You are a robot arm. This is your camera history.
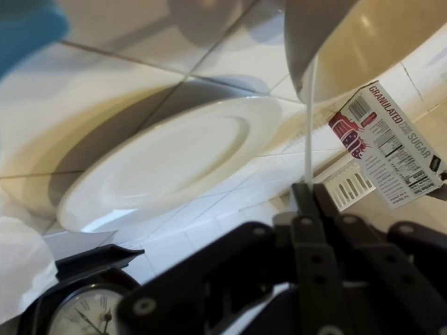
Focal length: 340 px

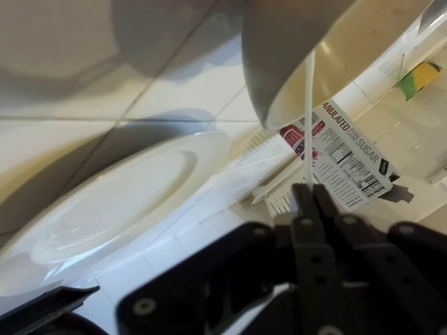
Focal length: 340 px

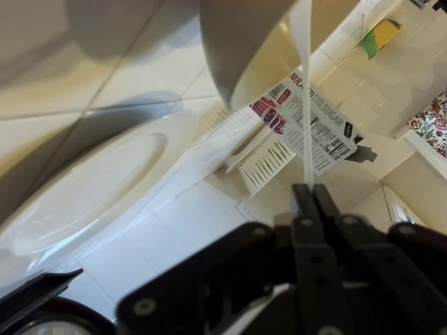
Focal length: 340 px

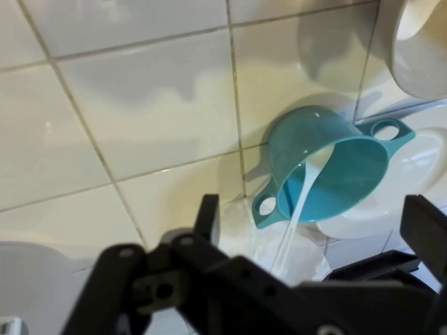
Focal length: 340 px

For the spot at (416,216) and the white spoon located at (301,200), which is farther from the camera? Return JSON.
{"result": "white spoon located at (301,200)"}
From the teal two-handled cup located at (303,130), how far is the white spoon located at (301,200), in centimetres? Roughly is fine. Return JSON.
{"result_cm": 6}
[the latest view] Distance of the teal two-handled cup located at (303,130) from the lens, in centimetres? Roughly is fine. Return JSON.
{"result_cm": 26}
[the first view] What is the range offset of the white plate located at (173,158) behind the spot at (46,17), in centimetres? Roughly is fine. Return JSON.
{"result_cm": 25}
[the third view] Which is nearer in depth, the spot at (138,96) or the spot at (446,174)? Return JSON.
{"result": "spot at (138,96)"}
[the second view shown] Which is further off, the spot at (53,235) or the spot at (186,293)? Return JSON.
{"result": "spot at (53,235)"}
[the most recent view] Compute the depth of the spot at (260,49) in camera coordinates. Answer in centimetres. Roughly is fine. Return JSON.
{"result_cm": 25}
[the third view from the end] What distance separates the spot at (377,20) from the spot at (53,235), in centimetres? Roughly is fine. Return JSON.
{"result_cm": 27}
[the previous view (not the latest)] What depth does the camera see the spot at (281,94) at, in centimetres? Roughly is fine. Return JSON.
{"result_cm": 49}
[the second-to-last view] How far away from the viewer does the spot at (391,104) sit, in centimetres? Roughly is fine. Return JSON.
{"result_cm": 121}
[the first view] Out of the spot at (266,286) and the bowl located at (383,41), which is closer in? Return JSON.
{"result": "spot at (266,286)"}
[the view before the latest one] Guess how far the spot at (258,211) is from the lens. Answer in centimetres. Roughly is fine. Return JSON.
{"result_cm": 114}
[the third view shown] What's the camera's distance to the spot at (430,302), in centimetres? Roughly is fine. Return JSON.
{"result_cm": 7}
